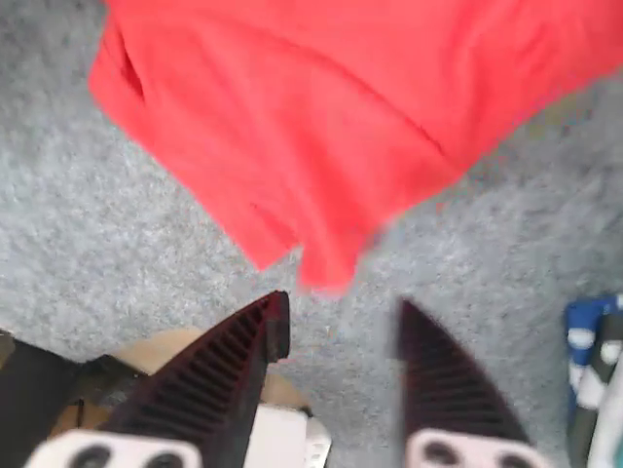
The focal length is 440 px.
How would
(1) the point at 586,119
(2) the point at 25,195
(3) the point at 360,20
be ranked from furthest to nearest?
1. (2) the point at 25,195
2. (1) the point at 586,119
3. (3) the point at 360,20

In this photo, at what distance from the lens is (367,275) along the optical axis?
20.7 centimetres

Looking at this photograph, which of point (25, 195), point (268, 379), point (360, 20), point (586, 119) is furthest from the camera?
point (268, 379)

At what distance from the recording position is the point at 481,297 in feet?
0.694

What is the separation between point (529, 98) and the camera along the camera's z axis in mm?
158

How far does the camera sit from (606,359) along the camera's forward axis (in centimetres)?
20.0

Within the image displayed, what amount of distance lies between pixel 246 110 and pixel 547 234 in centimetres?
13.8

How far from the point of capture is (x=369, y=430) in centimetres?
26.3

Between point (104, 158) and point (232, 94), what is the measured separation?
0.206ft

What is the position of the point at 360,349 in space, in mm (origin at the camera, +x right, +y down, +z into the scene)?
(21, 60, 231)

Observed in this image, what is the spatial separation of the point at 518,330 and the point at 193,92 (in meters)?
0.187

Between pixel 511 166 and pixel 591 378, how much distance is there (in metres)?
0.114

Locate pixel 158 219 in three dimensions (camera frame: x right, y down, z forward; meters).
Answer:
(-0.072, -0.006, 0.195)

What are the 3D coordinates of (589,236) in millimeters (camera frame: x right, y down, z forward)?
(117, 1, 192)

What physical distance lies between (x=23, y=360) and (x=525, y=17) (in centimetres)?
27.0

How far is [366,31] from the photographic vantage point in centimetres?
14.6

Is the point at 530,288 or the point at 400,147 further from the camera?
the point at 530,288

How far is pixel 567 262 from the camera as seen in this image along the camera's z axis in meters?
0.200

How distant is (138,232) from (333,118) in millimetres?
103

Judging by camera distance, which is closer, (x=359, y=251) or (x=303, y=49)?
(x=303, y=49)

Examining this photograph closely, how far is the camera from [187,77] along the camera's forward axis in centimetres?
16.3

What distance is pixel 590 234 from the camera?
0.192m

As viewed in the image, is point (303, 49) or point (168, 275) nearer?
point (303, 49)
